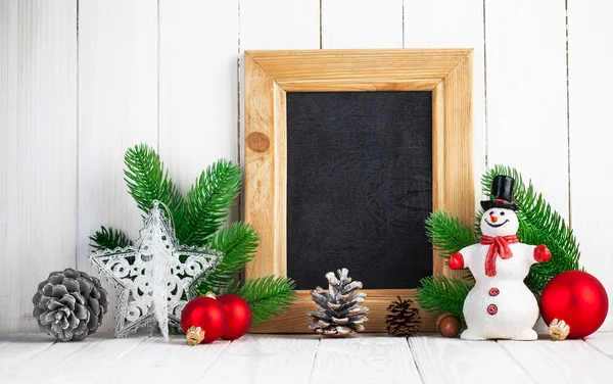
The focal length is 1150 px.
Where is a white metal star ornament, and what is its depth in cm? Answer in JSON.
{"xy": [154, 276], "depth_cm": 108.2}
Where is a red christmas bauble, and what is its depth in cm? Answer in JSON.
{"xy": [575, 302], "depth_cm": 104.1}
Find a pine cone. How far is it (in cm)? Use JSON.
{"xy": [69, 304], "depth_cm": 107.2}
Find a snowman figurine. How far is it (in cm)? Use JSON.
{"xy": [500, 272], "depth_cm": 104.5}
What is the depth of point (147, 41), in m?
1.170
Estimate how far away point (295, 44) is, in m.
1.162
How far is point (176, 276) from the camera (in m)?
1.090
